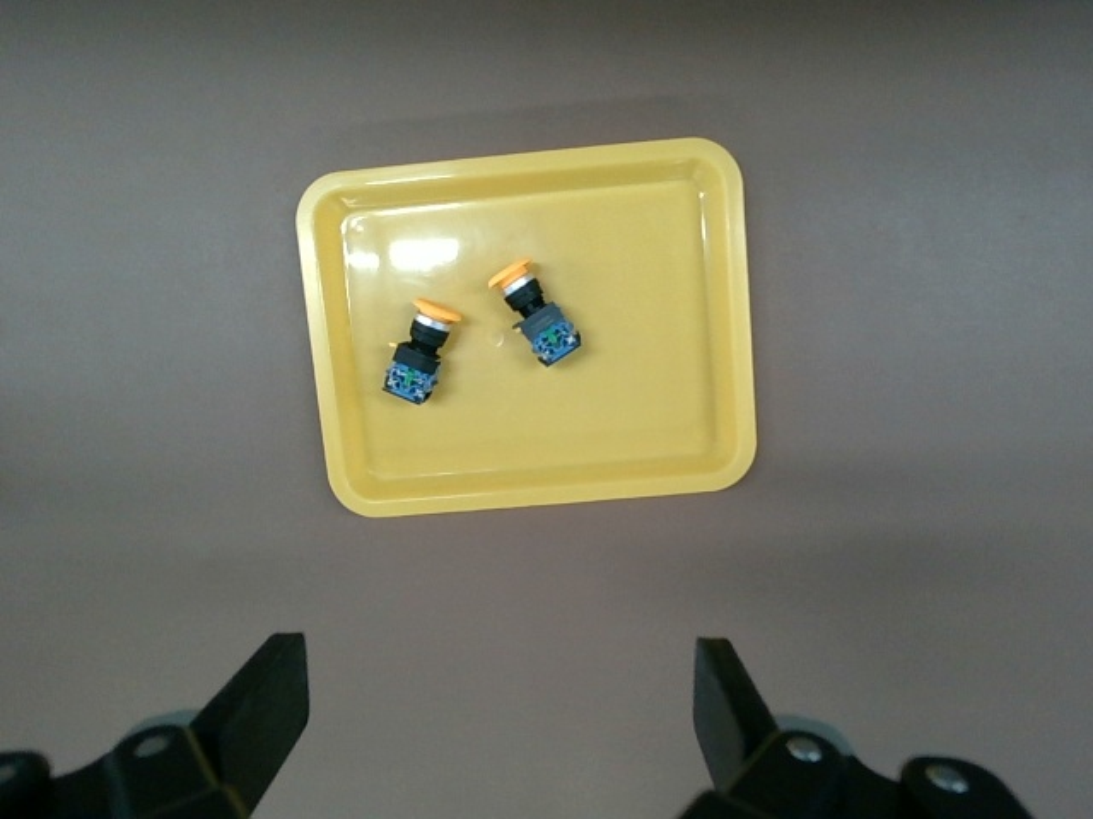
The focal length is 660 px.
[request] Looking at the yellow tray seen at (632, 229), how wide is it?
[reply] about 33.4 centimetres
